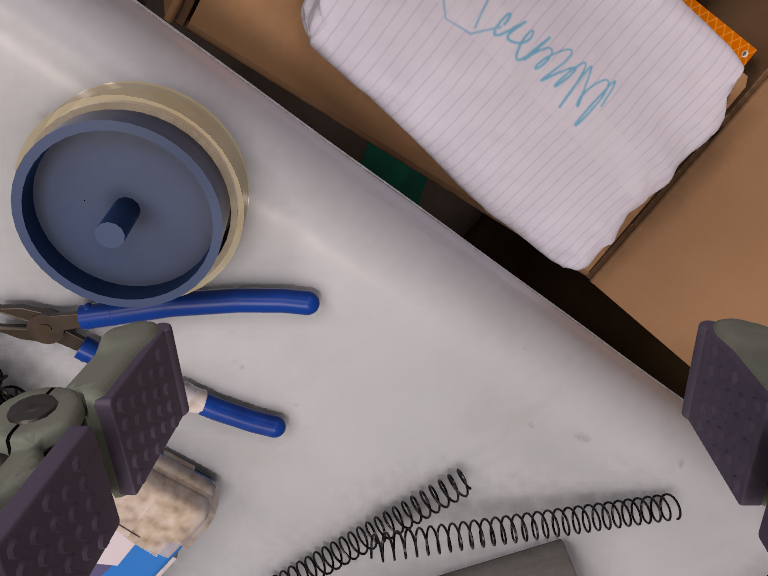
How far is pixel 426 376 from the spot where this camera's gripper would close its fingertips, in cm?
20.1

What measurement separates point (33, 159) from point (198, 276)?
0.227ft

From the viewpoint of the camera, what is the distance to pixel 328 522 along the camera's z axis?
1.254 feet

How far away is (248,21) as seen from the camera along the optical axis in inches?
14.72

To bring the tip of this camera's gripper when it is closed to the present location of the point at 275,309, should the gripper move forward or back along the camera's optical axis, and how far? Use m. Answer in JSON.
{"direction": "forward", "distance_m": 0.158}

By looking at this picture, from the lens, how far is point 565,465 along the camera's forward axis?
377mm

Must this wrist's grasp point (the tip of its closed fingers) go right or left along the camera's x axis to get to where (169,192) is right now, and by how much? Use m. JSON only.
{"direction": "left", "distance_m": 0.090}

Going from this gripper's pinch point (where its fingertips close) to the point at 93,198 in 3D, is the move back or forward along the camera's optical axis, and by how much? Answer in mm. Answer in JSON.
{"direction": "forward", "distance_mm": 108}

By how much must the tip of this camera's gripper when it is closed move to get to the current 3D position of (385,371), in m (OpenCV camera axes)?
(-0.009, 0.026, 0.194)

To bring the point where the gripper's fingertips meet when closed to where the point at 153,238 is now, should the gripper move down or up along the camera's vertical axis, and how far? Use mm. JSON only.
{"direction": "up", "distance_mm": 36}

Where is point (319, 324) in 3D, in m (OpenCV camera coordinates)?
(-0.031, 0.018, 0.316)

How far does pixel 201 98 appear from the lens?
27.4 centimetres

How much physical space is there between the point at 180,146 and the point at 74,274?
7.1 cm

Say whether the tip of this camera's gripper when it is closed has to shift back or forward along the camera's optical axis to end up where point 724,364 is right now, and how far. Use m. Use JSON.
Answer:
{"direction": "back", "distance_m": 0.020}

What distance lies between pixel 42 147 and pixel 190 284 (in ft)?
0.23

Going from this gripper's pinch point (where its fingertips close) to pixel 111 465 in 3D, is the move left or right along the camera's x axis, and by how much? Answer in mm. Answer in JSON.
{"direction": "left", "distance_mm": 59}

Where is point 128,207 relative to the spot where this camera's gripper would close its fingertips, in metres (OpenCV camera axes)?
(-0.103, -0.046, 0.103)

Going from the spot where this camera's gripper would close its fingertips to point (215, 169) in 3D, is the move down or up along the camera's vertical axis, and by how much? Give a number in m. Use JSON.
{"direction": "up", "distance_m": 0.061}

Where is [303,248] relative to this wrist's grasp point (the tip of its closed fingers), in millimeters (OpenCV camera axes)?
(-46, -34, 157)

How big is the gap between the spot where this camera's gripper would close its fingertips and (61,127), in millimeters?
161
